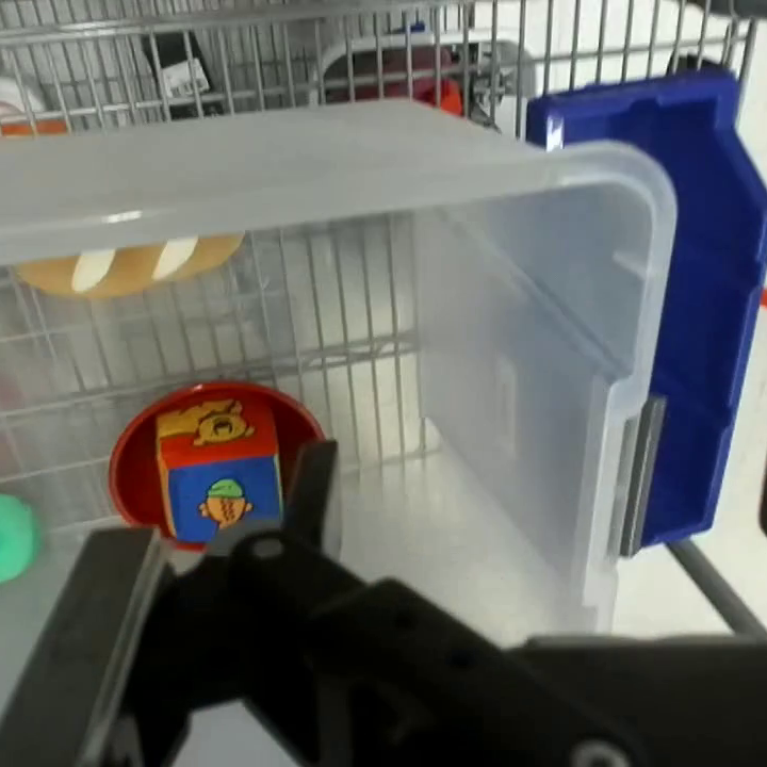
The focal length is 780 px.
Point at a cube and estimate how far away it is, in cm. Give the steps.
Pixel: (218, 435)
Opposite edges: (161, 474), (278, 460)
Size in the image = √((278 - 161)² + (474 - 460)²) = 118 px
True size ≈ 7.7 cm
Depth = focal length × true size / size in the image = 780 × 7.7 / 118 = 50.9 cm
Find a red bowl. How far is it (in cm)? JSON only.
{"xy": [133, 467], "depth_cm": 56.4}
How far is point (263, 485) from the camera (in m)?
0.538
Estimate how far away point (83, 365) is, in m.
0.559
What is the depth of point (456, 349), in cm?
55.5
